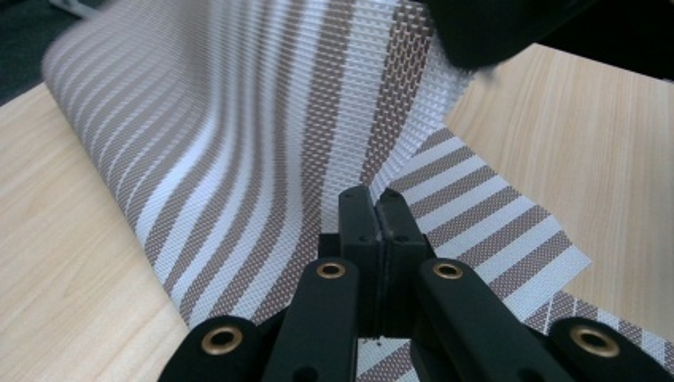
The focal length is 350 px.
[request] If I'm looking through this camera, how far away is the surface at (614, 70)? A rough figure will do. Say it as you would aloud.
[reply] Thirty-three centimetres.
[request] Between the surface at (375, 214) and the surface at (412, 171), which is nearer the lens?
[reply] The surface at (375, 214).
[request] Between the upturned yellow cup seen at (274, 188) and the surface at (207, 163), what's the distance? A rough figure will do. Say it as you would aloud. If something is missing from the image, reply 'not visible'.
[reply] not visible
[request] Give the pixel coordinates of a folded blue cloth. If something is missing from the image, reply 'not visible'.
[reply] not visible
